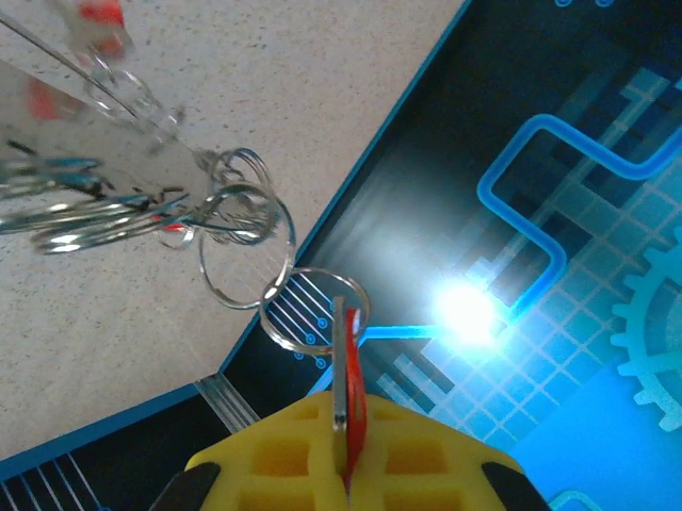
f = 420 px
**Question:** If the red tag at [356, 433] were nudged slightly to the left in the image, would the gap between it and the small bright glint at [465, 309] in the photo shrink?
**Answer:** No.

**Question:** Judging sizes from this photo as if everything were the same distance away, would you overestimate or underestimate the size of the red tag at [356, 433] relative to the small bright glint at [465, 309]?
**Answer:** Overestimate.

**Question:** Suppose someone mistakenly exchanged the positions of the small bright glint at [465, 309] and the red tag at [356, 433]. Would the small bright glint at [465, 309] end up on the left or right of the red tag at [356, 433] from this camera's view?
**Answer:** Left.

